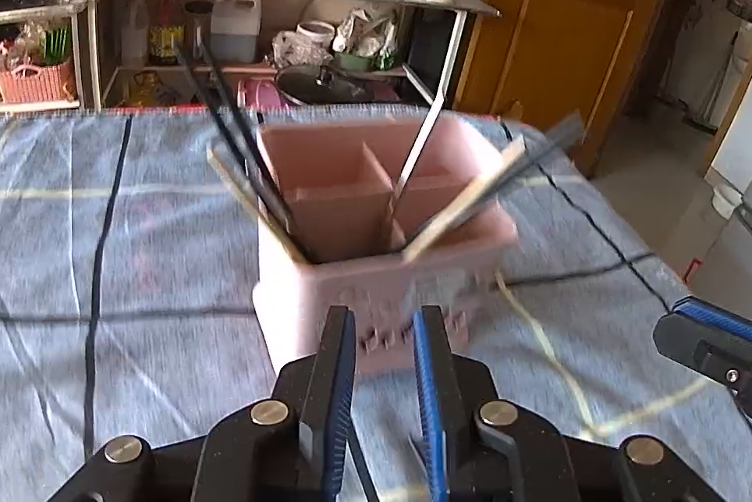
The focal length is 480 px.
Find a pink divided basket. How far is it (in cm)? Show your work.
Pixel: (336, 172)
Opposite edges: (375, 120), (392, 368)
Size in the image = sqrt((392 - 375)**2 + (368 - 120)**2) = 249 px
Actual size ~ 16.9 cm
Distance from the camera = focal length * actual size / size in the image = 480 * 16.9 / 249 = 32.6 cm
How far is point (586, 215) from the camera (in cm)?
52.9
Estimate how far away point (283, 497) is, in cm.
6.8
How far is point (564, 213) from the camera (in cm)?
52.4
